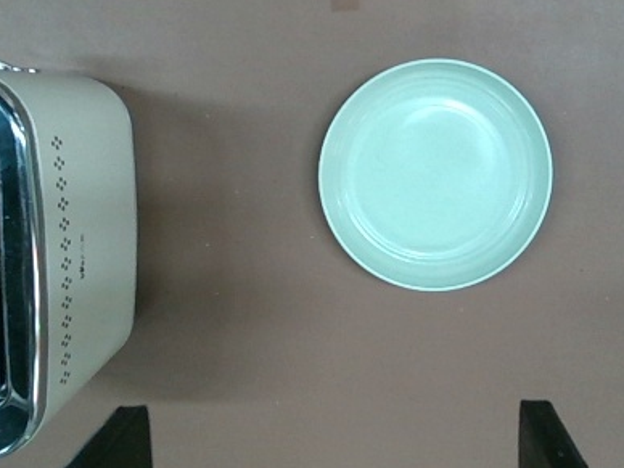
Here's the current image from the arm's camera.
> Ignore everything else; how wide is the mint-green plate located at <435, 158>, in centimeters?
20.1 cm
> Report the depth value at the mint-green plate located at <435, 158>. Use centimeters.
54.7 cm
